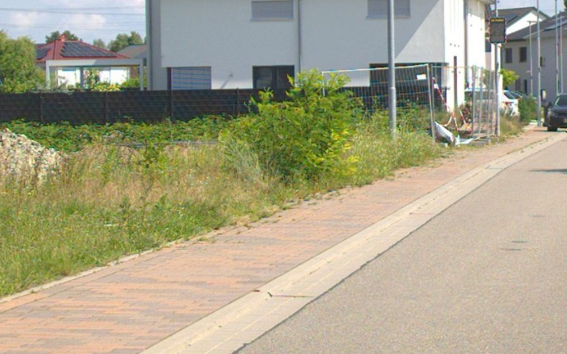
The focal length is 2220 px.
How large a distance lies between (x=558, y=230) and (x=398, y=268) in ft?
16.4

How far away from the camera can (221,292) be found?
16185mm

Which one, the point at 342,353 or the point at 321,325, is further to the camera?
the point at 321,325

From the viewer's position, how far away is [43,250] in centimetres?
1868

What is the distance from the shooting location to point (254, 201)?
25280 mm

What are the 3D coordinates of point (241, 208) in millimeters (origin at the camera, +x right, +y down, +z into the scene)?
(-462, 347, 24547)

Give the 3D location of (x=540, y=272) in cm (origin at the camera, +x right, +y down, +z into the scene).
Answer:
(211, 77, 1823)

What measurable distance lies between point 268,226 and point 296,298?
733cm

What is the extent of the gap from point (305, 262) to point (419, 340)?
16.8 ft

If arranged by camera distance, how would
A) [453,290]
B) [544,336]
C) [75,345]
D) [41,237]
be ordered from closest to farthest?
[75,345]
[544,336]
[453,290]
[41,237]

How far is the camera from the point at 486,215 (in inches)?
999

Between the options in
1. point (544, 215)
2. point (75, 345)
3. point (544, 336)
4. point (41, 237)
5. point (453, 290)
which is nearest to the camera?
point (75, 345)

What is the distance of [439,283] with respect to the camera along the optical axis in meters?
17.1

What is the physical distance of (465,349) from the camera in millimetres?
13061

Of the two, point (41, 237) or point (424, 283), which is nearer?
point (424, 283)

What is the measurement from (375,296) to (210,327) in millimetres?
2589

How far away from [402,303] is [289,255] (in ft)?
12.5

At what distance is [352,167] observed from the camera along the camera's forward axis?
30658 millimetres

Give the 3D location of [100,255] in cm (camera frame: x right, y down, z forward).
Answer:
(-150, 64, 1818)

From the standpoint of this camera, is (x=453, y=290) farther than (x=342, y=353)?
Yes

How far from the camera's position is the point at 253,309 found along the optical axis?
589 inches

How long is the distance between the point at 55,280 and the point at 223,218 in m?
6.18

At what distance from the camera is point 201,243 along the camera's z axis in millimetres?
21005
